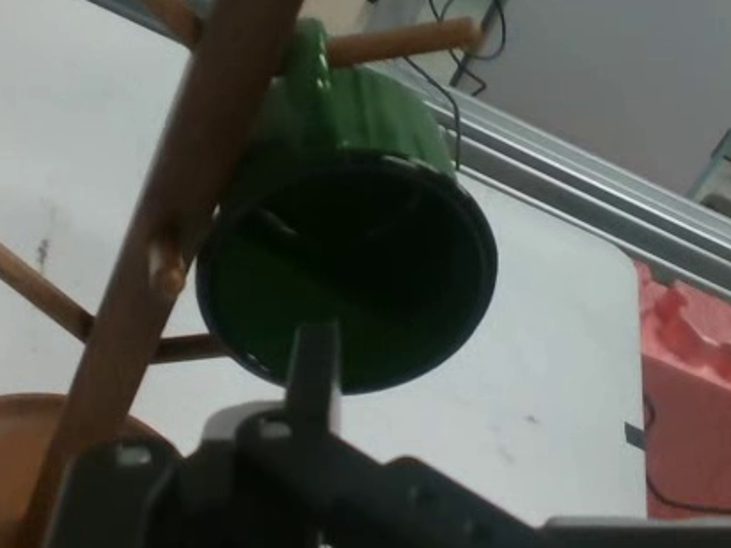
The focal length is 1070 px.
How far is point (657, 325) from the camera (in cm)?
123.6
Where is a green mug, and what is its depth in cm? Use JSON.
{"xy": [346, 222], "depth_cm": 39.3}
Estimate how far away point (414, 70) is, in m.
1.068
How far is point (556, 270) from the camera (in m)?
0.797
